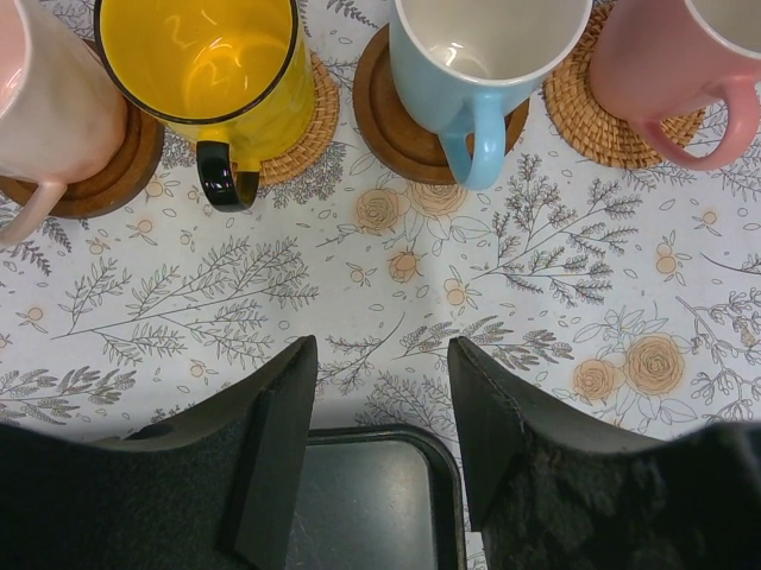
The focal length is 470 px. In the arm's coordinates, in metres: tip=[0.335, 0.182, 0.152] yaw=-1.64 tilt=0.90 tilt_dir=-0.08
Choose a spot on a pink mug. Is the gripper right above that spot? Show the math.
Pink mug: at (665, 71)
Where the gripper would land: (382, 325)
Error right in the image ≈ 0.136 m
Error up in the image ≈ 0.126 m
Image right, in the arm's axes = (cos(yaw), sin(yaw)) = (cos(-1.64), sin(-1.64)) = (-0.069, -0.998)
Image up, in the arm's axes = (-sin(yaw), cos(yaw)) = (0.998, -0.069)
Move = error right × image right + error up × image up = 0.136 × (-0.069, -0.998) + 0.126 × (0.998, -0.069) = (0.116, -0.144) m
New position = tip + move = (0.335, 0.182) + (0.116, -0.144) = (0.451, 0.038) m
Length of the move = √(0.116² + (-0.144)²) = 0.185 m
Lined up (within 0.02 m)? 0.185 ≥ 0.02, so no
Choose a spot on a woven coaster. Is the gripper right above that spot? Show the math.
Woven coaster: at (312, 126)
Where the gripper would land: (382, 325)
Error right in the image ≈ -0.044 m
Error up in the image ≈ 0.123 m
Image right, in the arm's axes = (cos(yaw), sin(yaw)) = (cos(-1.64), sin(-1.64)) = (-0.069, -0.998)
Image up, in the arm's axes = (-sin(yaw), cos(yaw)) = (0.998, -0.069)
Move = error right × image right + error up × image up = -0.044 × (-0.069, -0.998) + 0.123 × (0.998, -0.069) = (0.126, 0.035) m
New position = tip + move = (0.335, 0.182) + (0.126, 0.035) = (0.461, 0.217) m
Length of the move = √(0.126² + 0.035²) = 0.131 m
Lined up (within 0.02 m)? 0.131 ≥ 0.02, so no
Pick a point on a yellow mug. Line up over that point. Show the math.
Yellow mug: at (196, 61)
Where the gripper would land: (382, 325)
Error right in the image ≈ -0.109 m
Error up in the image ≈ 0.158 m
Image right, in the arm's axes = (cos(yaw), sin(yaw)) = (cos(-1.64), sin(-1.64)) = (-0.069, -0.998)
Image up, in the arm's axes = (-sin(yaw), cos(yaw)) = (0.998, -0.069)
Move = error right × image right + error up × image up = -0.109 × (-0.069, -0.998) + 0.158 × (0.998, -0.069) = (0.165, 0.098) m
New position = tip + move = (0.335, 0.182) + (0.165, 0.098) = (0.500, 0.280) m
Length of the move = √(0.165² + 0.098²) = 0.192 m
Lined up before the move (within 0.02 m)? 0.192 ≥ 0.02, so no
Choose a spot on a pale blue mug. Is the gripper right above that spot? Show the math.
Pale blue mug: at (476, 55)
Where the gripper would land: (382, 325)
Error right in the image ≈ 0.056 m
Error up in the image ≈ 0.163 m
Image right, in the arm's axes = (cos(yaw), sin(yaw)) = (cos(-1.64), sin(-1.64)) = (-0.069, -0.998)
Image up, in the arm's axes = (-sin(yaw), cos(yaw)) = (0.998, -0.069)
Move = error right × image right + error up × image up = 0.056 × (-0.069, -0.998) + 0.163 × (0.998, -0.069) = (0.159, -0.067) m
New position = tip + move = (0.335, 0.182) + (0.159, -0.067) = (0.494, 0.115) m
Length of the move = √(0.159² + (-0.067)²) = 0.173 m
Lined up (within 0.02 m)? 0.173 ≥ 0.02, so no
